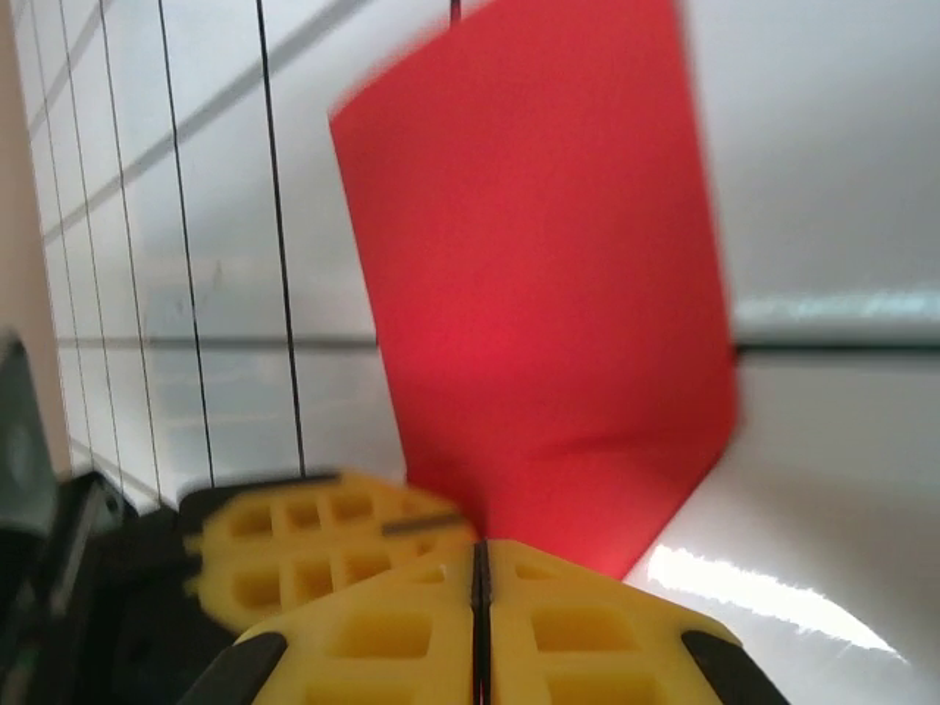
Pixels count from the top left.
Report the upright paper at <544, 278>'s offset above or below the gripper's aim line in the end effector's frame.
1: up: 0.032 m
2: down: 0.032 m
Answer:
1
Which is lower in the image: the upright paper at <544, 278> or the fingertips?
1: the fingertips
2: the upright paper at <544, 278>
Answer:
1
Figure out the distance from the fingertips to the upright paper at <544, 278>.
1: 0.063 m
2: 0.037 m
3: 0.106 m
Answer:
1
